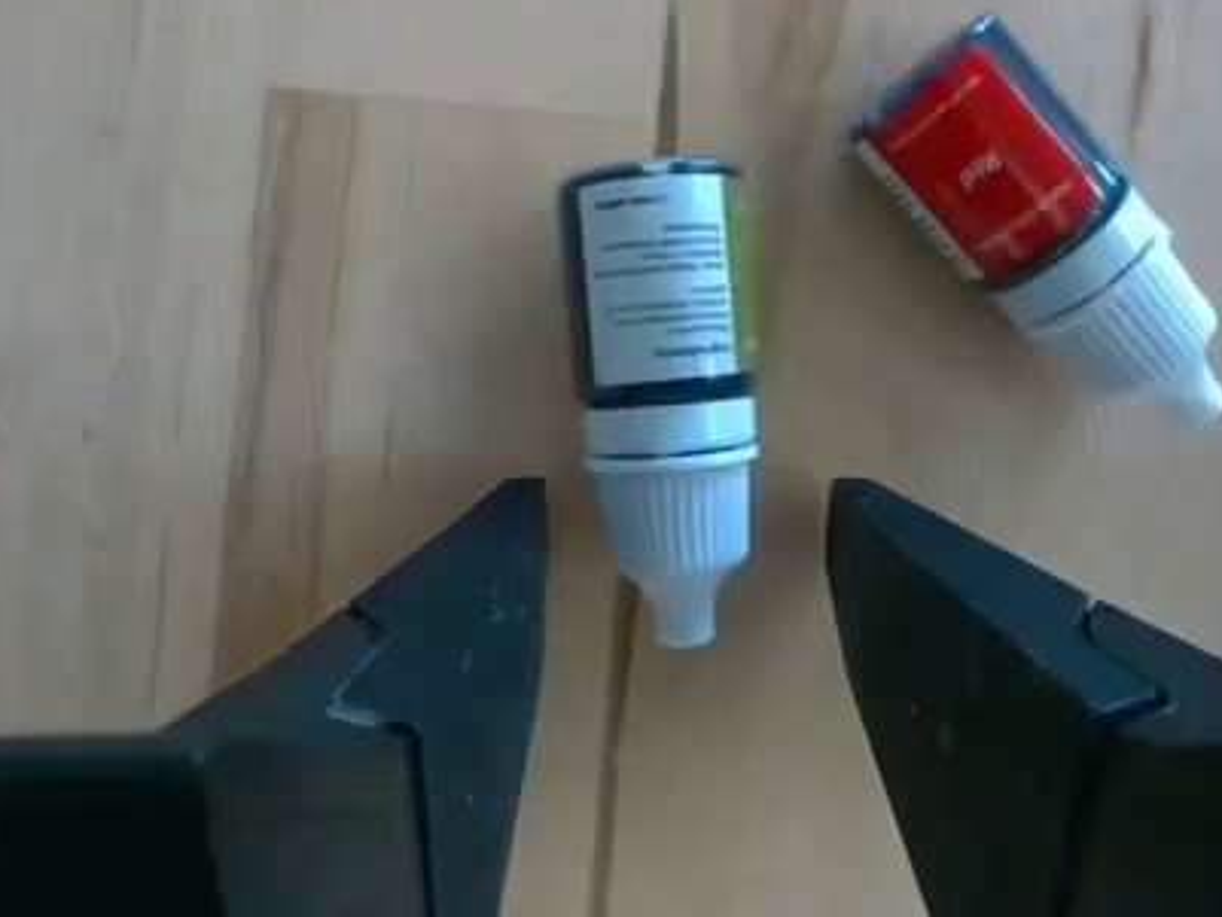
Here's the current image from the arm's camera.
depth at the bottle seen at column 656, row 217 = 9.3 cm
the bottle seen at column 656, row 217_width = 1.6 cm
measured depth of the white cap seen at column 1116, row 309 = 9.9 cm
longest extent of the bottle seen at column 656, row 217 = 4.8 cm
